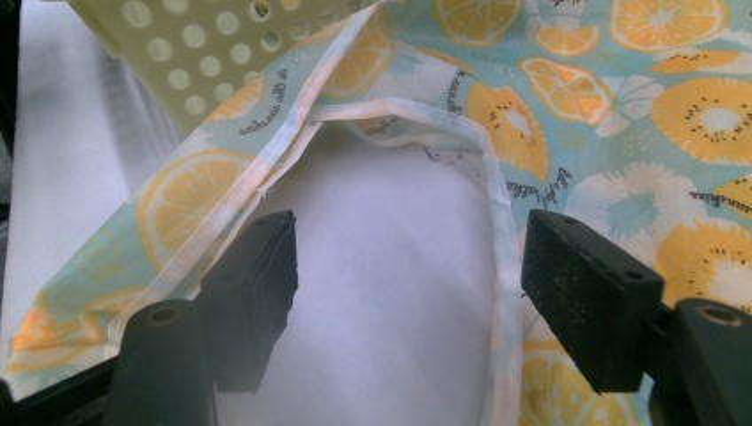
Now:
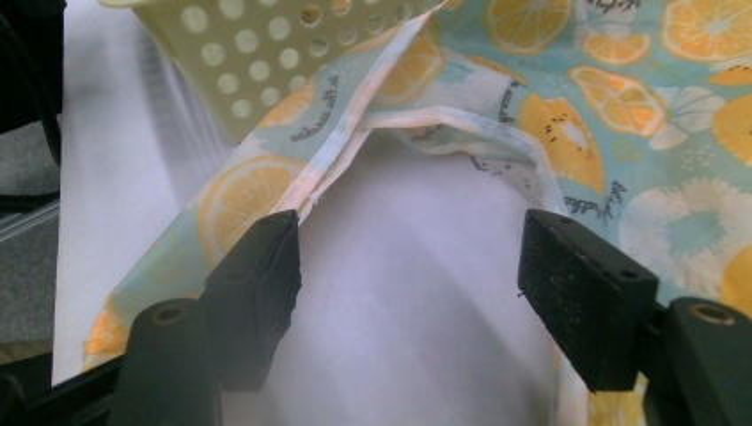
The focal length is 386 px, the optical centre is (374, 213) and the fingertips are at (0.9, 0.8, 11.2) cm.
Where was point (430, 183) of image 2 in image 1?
[384, 175]
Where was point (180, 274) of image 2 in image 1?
[117, 269]
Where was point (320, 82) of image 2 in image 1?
[269, 75]
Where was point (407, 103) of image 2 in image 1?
[357, 95]
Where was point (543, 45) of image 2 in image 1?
[495, 37]
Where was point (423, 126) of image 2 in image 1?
[375, 118]
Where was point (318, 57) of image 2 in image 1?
[271, 52]
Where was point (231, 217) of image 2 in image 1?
[174, 211]
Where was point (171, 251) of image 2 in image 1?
[108, 246]
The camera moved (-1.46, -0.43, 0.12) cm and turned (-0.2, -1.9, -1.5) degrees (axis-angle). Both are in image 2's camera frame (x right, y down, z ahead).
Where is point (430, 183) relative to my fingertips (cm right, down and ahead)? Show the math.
Match in image 1: (384, 175)
Lens distortion: small
Corrected for the turn = (384, 175) rotated by (0.2, 1.9, 1.5) degrees = (398, 174)
Parallax in x = 398 - 430 = -32 px
Pixels from centre = 398 - 374 = 24 px
Depth = (focal length · move right - pixels from centre · move ahead) / parallax = (386 · (-1.46) - 24 · 0.12) / (-32) = (-563.56 - 2.88) / (-32) = -566.44 / (-32) = 17.7 cm
Right of the camera = (x - centre x) · depth / focal length = (430 - 374) · 17.7 / 386 = 2.6 cm
Down from the camera = (y - centre y) · depth / focal length = (183 - 213) · 17.7 / 386 = -1.4 cm
From the fingertips = (right, down, depth) - fingertips = (2.6, -1.4, 17.7) - (0.9, 0.8, 11.2) = (1.7, -2.2, 6.5) cm
Between the fingers? no
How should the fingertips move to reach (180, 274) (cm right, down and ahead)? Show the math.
Match in image 1: (117, 269)
Lens distortion: small
Corrected for the turn = (117, 269) rotated by (0.2, 1.9, 1.5) degrees = (134, 260)
Parallax in x = 134 - 180 = -46 px
Pixels from centre = 134 - 374 = -240 px
Depth = (focal length · move right - pixels from centre · move ahead) / parallax = (386 · (-1.46) - (-240) · 0.12) / (-46) = (-563.56 - (-28.8)) / (-46) = -534.76 / (-46) = 11.6 cm
Right of the camera = (x - centre x) · depth / focal length = (180 - 374) · 11.6 / 386 = -5.8 cm
Down from the camera = (y - centre y) · depth / focal length = (274 - 213) · 11.6 / 386 = 1.8 cm
From the fingertips = (right, down, depth) - fingertips = (-5.8, 1.8, 11.6) - (0.9, 0.8, 11.2) = (-6.7, 1.0, 0.4) cm
Between the fingers? no
